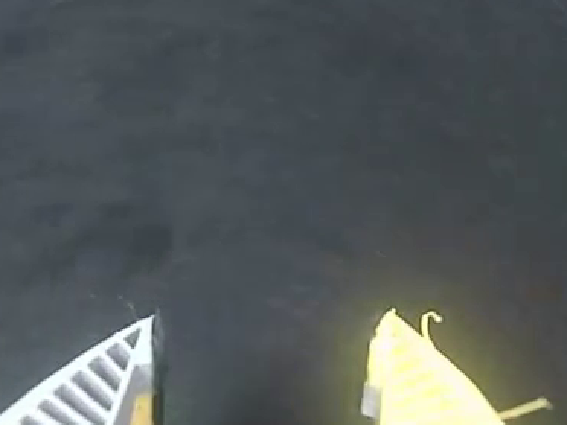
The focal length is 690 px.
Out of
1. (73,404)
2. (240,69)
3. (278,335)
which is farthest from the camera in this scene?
(240,69)

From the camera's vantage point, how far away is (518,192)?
20.9 centimetres

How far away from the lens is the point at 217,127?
0.19 m

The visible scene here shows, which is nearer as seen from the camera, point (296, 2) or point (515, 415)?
point (515, 415)

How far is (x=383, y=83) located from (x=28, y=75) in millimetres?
102

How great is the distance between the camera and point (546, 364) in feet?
0.64

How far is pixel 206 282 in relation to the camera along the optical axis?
0.591 ft

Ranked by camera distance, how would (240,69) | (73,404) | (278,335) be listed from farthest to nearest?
(240,69) → (278,335) → (73,404)

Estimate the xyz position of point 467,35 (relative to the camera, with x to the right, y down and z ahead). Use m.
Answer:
(0.056, -0.054, 0.222)

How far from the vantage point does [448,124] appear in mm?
211

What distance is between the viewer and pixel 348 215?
0.639ft

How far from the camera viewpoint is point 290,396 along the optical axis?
0.18 meters

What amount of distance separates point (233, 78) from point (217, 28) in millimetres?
17

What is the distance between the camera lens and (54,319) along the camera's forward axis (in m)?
0.17

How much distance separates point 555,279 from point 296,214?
0.08 meters

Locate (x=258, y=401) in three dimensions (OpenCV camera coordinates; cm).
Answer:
(-0.6, 4.8, 17.4)

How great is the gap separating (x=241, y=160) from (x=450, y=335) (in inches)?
2.91

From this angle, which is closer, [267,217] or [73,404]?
[73,404]

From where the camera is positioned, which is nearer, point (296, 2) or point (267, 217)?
point (267, 217)

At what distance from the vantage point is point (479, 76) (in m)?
0.22

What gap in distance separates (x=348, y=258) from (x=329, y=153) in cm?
3.1

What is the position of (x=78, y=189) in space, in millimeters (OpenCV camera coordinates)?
(-54, -6, 180)
